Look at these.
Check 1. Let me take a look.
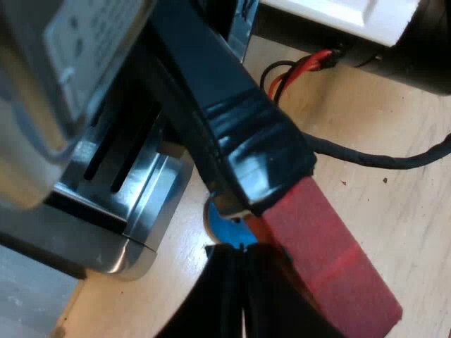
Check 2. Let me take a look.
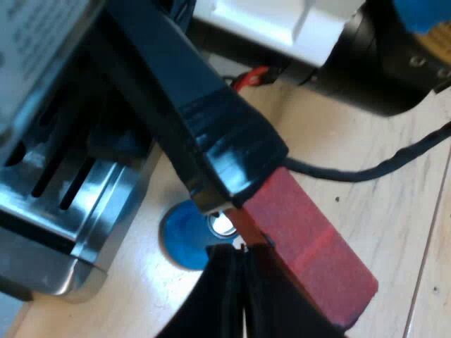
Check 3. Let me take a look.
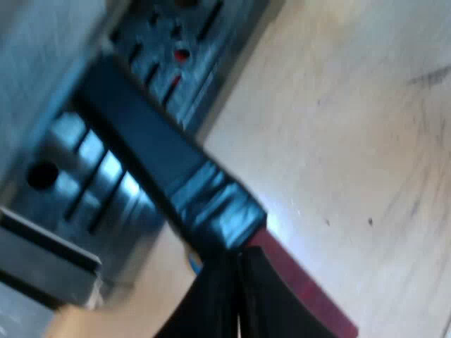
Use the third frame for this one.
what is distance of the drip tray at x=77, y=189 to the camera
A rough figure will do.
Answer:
About 25 centimeters
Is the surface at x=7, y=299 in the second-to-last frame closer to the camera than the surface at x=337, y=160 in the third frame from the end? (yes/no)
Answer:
Yes
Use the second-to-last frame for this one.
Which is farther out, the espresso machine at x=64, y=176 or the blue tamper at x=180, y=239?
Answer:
The blue tamper
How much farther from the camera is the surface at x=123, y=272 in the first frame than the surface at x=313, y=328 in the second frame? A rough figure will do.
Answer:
17 centimeters
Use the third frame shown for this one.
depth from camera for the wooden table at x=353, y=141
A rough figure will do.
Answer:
About 34 centimeters
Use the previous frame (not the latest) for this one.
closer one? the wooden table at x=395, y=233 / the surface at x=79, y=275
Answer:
The surface at x=79, y=275
